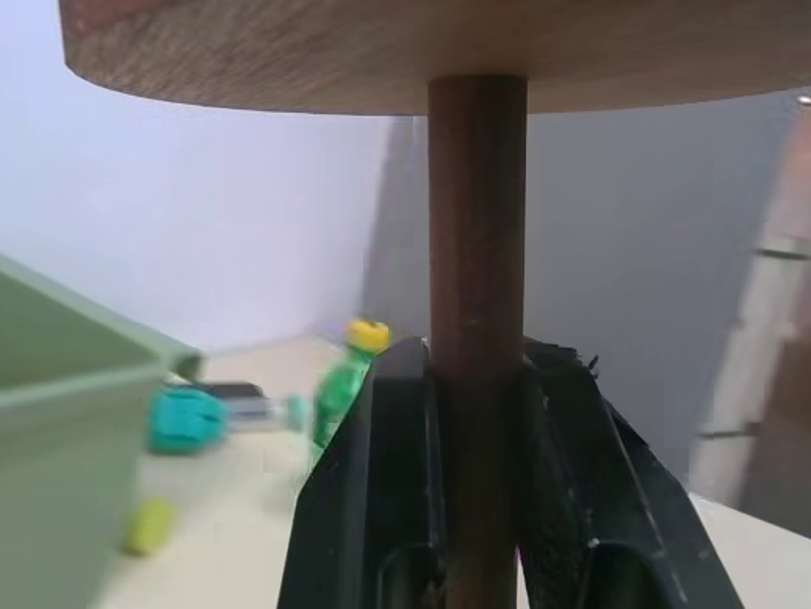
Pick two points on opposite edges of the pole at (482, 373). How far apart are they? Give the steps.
Real size ~ 1.1 cm
Edges: (434, 373), (517, 373)
Size in the image = 517 - 434 = 83 px
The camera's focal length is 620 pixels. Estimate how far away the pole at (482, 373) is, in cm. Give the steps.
Distance = focal length * real size / size in the image = 620 * 1.1 / 83 = 8.2 cm
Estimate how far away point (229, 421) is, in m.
0.563
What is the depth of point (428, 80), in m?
0.080
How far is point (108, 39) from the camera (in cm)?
6.1
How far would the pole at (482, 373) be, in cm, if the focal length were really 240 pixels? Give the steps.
Distance = focal length * real size / size in the image = 240 * 1.1 / 83 = 3.2 cm
